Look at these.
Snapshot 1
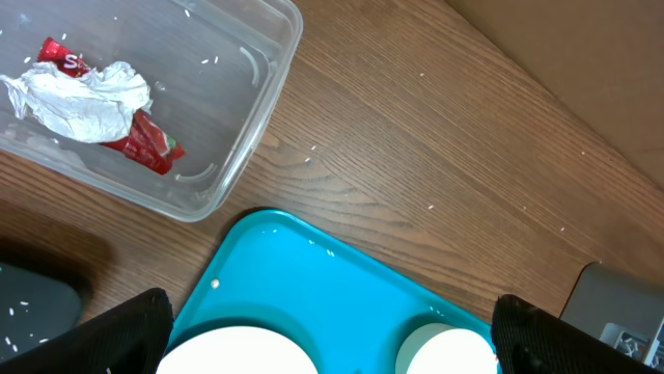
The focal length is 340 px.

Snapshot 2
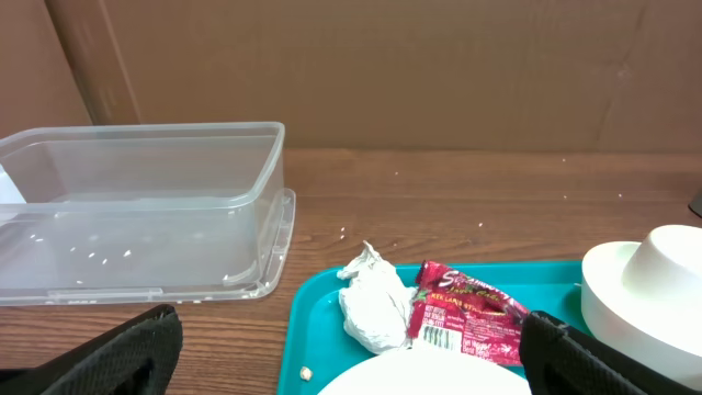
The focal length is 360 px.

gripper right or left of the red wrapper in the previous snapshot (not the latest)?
Right.

